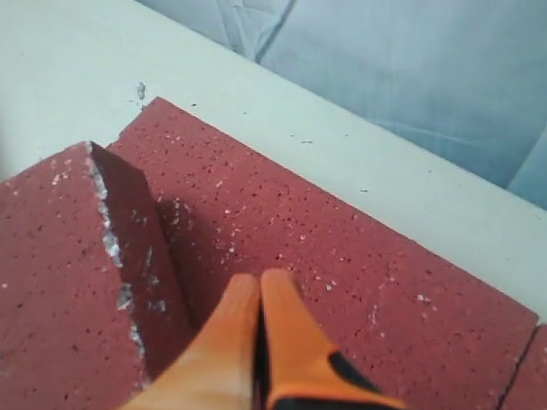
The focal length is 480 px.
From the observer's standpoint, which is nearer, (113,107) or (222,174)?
(222,174)

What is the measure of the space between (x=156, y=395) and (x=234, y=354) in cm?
1.6

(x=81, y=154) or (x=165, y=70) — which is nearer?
(x=81, y=154)

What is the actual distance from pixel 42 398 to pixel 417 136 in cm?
30.8

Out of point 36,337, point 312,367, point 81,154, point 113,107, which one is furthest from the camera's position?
point 113,107

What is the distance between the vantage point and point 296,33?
37.7 cm

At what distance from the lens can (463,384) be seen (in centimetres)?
20.8

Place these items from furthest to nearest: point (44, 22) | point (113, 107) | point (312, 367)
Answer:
1. point (44, 22)
2. point (113, 107)
3. point (312, 367)

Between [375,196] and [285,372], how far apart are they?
0.796 feet

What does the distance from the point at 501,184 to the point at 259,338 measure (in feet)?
1.006

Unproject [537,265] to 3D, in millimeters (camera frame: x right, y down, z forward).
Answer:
(149, 34, 279)

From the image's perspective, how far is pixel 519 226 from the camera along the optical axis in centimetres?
29.1

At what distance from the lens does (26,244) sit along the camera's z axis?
0.189m

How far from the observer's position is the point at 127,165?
0.762 ft

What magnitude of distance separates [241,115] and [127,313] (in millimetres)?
206

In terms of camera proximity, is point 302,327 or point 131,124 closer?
point 302,327

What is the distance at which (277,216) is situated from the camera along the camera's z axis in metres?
0.253

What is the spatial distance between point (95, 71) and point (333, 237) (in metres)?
0.253

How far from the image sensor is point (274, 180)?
0.861 feet

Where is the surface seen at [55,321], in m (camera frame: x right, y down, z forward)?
(-0.078, 0.042, 0.175)

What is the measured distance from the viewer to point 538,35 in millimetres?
258

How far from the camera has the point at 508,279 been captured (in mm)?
276

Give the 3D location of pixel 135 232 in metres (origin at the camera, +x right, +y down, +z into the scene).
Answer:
(-0.059, 0.012, 0.205)
